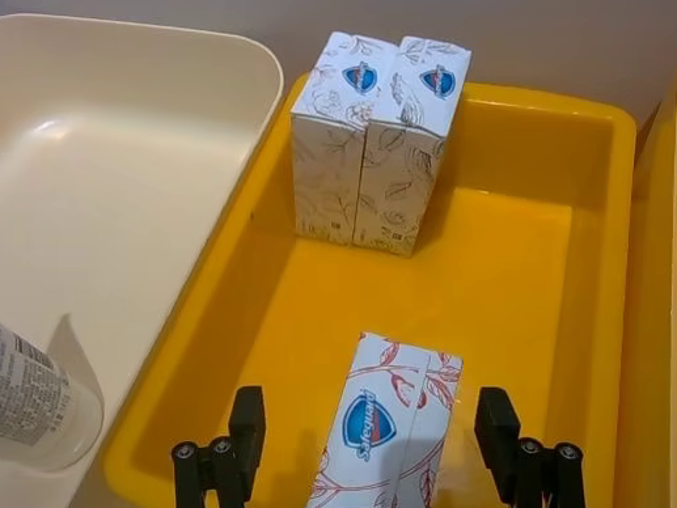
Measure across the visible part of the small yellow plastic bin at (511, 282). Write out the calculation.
Real size ≈ 18.0 cm
Opposite edges: (185, 289), (620, 333)
Size in the image = √((620 − 185)² + (333 − 289)²) = 437 px
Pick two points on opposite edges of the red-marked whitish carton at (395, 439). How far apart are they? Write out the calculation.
Real size ≈ 3.4 cm
Opposite edges: (332, 422), (441, 452)
Size in the image = √((441 − 332)² + (452 − 422)²) = 113 px
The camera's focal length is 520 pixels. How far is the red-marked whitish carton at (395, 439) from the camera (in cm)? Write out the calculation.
Distance from the camera = focal length × real size ÷ size in the image = 520 × 3.4 ÷ 113 = 15.6 cm
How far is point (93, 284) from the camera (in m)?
0.322
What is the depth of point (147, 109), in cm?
37.5
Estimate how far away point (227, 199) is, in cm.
24.3
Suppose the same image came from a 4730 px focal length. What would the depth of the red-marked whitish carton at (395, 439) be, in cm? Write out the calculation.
Distance from the camera = focal length × real size ÷ size in the image = 4730 × 3.4 ÷ 113 = 142.3 cm
